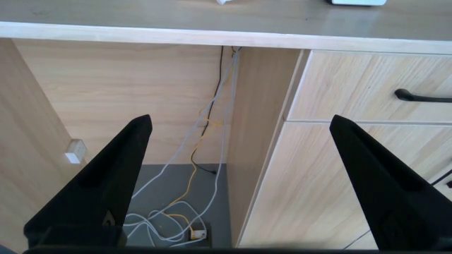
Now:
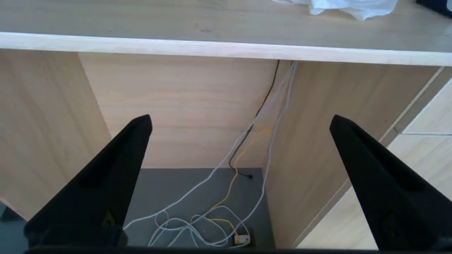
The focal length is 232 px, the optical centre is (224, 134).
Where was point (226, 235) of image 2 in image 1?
[182, 230]
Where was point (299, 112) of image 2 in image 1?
[240, 105]
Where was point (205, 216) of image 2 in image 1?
[164, 211]
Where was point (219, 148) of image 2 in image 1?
[179, 143]
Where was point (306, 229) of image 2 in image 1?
[244, 223]
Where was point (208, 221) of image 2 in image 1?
[166, 217]
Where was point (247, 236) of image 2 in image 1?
[203, 231]
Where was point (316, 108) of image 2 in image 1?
[247, 100]
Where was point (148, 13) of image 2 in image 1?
out of view
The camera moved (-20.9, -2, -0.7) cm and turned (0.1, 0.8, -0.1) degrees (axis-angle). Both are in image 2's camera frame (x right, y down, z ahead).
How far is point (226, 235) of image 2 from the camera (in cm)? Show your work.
Match in image 1: (182, 230)
Lens distortion: small
With the camera's turn undone = (182, 230) rotated by (-0.1, -0.8, 0.1) degrees = (178, 231)
Shift in x = 178 - 226 = -48 px
Pixels from centre = 178 - 224 = -46 px
Depth = (focal length * move right - pixels from centre * move ahead) / shift = (232 * (-20.9) - (-46) * (-0.7)) / (-48) = (-4848.8 - 32.2) / (-48) = -4881 / (-48) = 101.7 cm
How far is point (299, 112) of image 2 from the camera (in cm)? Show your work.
Match in image 1: (240, 105)
Lens distortion: small
With the camera's turn undone = (240, 105) rotated by (-0.1, -0.8, 0.1) degrees = (237, 105)
Shift in x = 237 - 299 = -62 px
Pixels from centre = 237 - 224 = 13 px
Depth = (focal length * move right - pixels from centre * move ahead) / shift = (232 * (-20.9) - 13 * (-0.7)) / (-62) = (-4848.8 - (-9.1)) / (-62) = -4839.7 / (-62) = 78.1 cm
